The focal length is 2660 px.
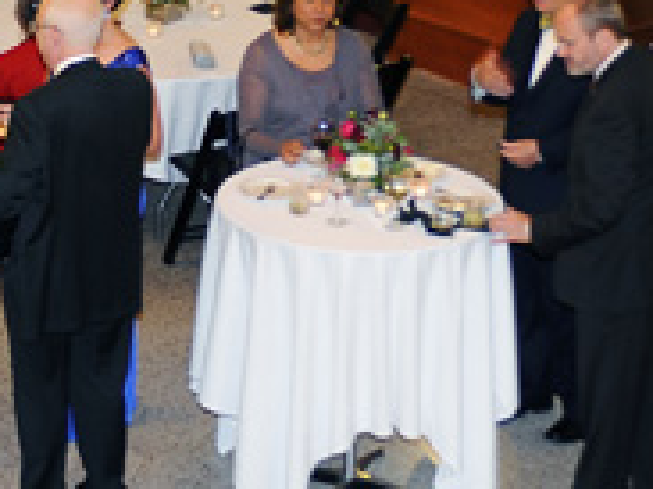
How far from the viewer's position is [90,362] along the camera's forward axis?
24.2 feet

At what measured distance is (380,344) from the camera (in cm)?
763

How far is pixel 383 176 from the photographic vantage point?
25.8 feet

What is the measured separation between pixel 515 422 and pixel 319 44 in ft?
4.43

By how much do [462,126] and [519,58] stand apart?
2995 millimetres

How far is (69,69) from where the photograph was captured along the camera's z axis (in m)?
7.00

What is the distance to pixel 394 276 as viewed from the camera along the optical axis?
7.56m

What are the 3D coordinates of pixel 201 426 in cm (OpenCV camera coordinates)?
(-40, 58, 851)

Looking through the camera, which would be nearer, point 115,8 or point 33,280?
point 33,280

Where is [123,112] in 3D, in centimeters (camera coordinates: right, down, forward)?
(-53, -35, 704)

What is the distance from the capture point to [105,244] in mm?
7140

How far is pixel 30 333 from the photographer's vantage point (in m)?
7.23

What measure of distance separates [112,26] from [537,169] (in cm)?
131

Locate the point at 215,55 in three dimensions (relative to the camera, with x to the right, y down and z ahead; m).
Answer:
(-0.40, -0.69, 9.69)

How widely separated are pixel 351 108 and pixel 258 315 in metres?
0.97

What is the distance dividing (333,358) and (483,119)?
3.82 m

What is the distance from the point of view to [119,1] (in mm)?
8403

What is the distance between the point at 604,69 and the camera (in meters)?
7.30

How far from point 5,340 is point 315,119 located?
1.44m
